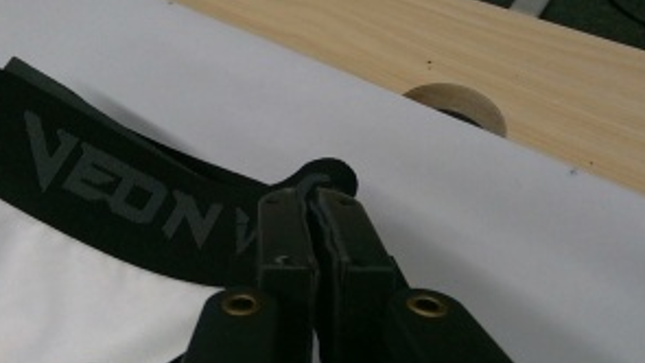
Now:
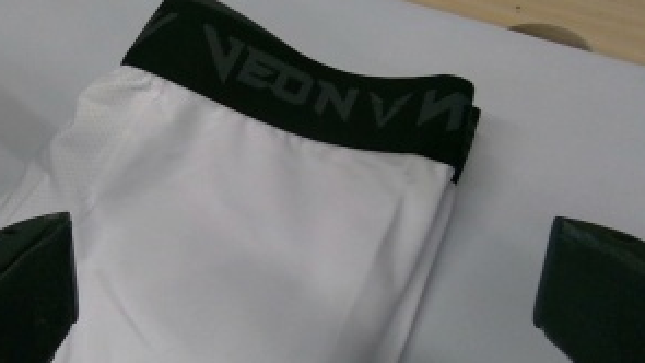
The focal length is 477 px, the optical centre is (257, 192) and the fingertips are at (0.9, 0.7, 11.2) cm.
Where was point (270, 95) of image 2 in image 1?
[105, 209]
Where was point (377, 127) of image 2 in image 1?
[235, 255]
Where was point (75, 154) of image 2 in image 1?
out of view
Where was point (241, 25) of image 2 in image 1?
[77, 112]
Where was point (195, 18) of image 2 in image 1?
[15, 101]
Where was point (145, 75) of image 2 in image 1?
out of view
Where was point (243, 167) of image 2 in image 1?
[62, 306]
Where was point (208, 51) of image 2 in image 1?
[28, 148]
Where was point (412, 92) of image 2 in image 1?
[283, 203]
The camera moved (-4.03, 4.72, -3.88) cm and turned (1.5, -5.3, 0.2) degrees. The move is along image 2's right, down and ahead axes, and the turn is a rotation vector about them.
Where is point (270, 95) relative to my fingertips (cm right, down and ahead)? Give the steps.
Match in image 1: (105, 209)
Lens distortion: small
With the camera's turn undone = (105, 209) rotated by (-1.5, 5.3, -0.2) degrees = (152, 221)
Parallax in y = 221 − 95 = 126 px
Pixels from centre = 221 − 192 = 29 px
Depth = (focal length × move down − pixels from centre × move ahead) / parallax = (477 × 4.72 − 29 × (-3.88)) / 126 = (2251.44 − (-112.52)) / 126 = 2363.96 / 126 = 18.8 cm
Right of the camera = (x − centre x) × depth / focal length = (270 − 257) × 18.8 / 477 = 0.5 cm
Down from the camera = (y − centre y) × depth / focal length = (95 − 192) × 18.8 / 477 = -3.8 cm
From the fingertips = (right, down, depth) − fingertips = (0.5, -3.8, 18.8) − (0.9, 0.7, 11.2) = (-0.4, -4.5, 7.6) cm
If I closed now, would that point be between the fingertips? no
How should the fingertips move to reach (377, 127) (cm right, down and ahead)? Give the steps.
Match in image 1: (235, 255)
Lens distortion: small
With the camera's turn undone = (235, 255) rotated by (-1.5, 5.3, -0.2) degrees = (279, 268)
Parallax in y = 268 − 127 = 141 px
Pixels from centre = 268 − 192 = 76 px
Depth = (focal length × move down − pixels from centre × move ahead) / parallax = (477 × 4.72 − 76 × (-3.88)) / 141 = (2251.44 − (-294.88)) / 141 = 2546.32 / 141 = 18.1 cm
Right of the camera = (x − centre x) × depth / focal length = (377 − 257) × 18.1 / 477 = 4.6 cm
Down from the camera = (y − centre y) × depth / focal length = (127 − 192) × 18.1 / 477 = -2.5 cm
From the fingertips = (right, down, depth) − fingertips = (4.6, -2.5, 18.1) − (0.9, 0.7, 11.2) = (3.7, -3.2, 6.9) cm
If I closed now, would that point be between the fingertips? no
